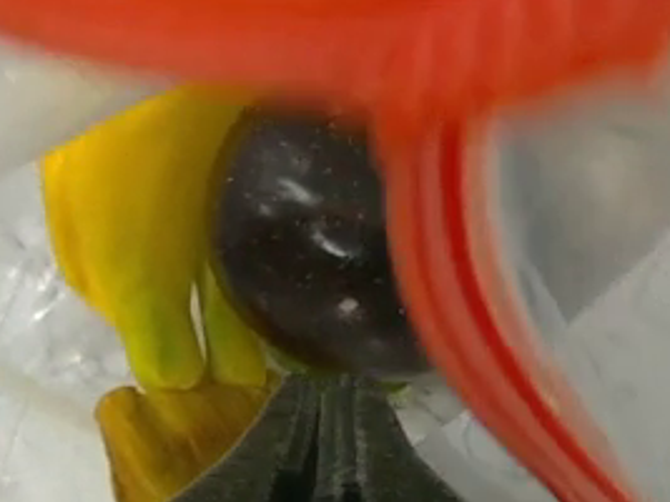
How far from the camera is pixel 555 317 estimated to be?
20.3 centimetres

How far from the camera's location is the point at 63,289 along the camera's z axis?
0.299m

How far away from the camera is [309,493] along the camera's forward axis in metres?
0.102

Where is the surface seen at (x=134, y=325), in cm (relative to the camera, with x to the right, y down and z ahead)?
(-4.1, 1.5, 20.3)

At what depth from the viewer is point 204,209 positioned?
0.201 m

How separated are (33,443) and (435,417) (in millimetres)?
137

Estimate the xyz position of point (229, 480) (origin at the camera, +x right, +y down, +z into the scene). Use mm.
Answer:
(-11, 23, 100)

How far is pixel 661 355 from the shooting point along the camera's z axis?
19.0 centimetres

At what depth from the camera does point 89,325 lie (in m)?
0.289

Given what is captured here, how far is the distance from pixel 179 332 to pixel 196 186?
1.17 inches

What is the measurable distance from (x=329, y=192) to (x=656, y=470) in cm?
8.1

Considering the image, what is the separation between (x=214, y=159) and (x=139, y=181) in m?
0.016

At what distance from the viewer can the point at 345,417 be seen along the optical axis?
120 millimetres

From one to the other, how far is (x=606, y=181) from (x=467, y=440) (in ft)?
0.201

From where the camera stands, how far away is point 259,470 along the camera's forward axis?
102 mm

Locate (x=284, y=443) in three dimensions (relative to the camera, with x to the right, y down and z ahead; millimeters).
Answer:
(-6, 22, 112)

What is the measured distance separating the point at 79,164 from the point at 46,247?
0.108 metres

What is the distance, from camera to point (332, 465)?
105mm
